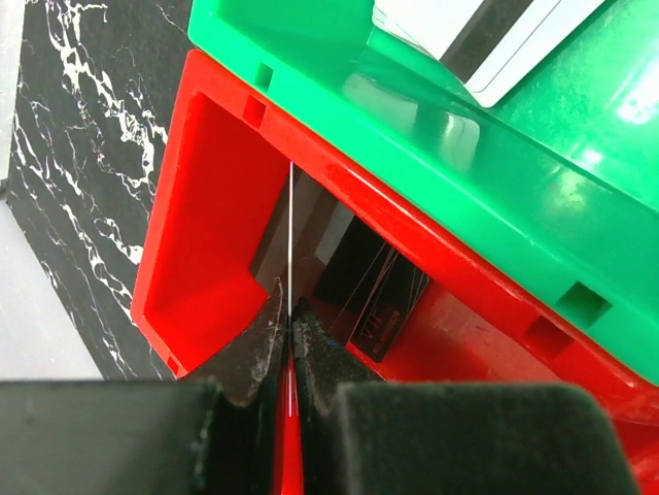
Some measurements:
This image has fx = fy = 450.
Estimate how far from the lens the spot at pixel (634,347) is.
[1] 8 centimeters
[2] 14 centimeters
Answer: 1
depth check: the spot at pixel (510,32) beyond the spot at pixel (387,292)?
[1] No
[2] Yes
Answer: 1
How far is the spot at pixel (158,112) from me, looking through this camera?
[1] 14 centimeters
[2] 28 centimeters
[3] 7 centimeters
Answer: 2
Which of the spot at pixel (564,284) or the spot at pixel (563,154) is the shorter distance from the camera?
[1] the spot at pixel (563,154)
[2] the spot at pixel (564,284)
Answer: 2
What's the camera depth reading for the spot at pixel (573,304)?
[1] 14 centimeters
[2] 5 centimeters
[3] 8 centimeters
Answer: 3
